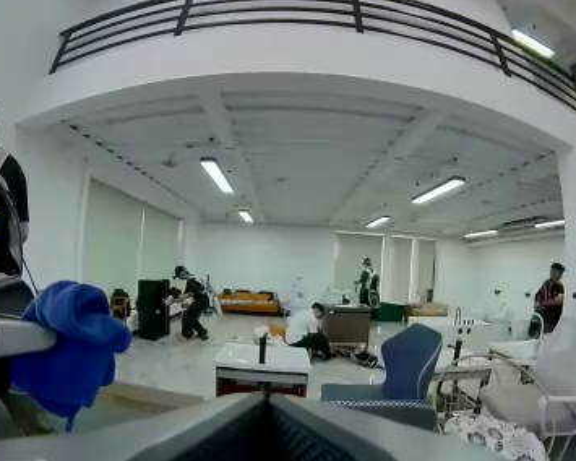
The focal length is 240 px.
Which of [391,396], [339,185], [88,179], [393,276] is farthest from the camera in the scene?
[393,276]

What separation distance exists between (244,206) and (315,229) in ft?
5.406

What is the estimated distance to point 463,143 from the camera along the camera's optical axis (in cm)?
254.8

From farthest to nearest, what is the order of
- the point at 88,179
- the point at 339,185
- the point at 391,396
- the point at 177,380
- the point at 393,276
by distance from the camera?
1. the point at 393,276
2. the point at 339,185
3. the point at 88,179
4. the point at 177,380
5. the point at 391,396

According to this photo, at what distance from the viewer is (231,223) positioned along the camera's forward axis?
5.568 m

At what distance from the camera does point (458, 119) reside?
214.7 centimetres

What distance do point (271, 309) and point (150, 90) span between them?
477.0 cm

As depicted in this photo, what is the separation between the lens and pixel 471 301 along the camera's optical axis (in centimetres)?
510.5

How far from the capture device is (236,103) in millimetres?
2242

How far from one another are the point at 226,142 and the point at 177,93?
3.176 ft

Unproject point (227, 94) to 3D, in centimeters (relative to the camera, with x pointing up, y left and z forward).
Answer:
(124.2, 51.7, 211.7)

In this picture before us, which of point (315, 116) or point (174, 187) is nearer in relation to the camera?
point (315, 116)

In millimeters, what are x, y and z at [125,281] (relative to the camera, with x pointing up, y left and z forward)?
(-824, 2879, 3761)

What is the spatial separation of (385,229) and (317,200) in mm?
1810

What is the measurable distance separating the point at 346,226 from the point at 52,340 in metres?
5.621

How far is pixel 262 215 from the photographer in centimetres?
530.4

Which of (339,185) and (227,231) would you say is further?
(227,231)

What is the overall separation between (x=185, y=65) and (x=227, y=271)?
174.28 inches

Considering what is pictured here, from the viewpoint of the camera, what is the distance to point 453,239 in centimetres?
532.1

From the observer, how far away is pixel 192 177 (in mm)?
4250

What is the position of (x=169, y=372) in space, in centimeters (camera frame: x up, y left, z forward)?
(-170.8, 145.3, 247.4)

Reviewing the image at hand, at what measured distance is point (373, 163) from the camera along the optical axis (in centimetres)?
339.2
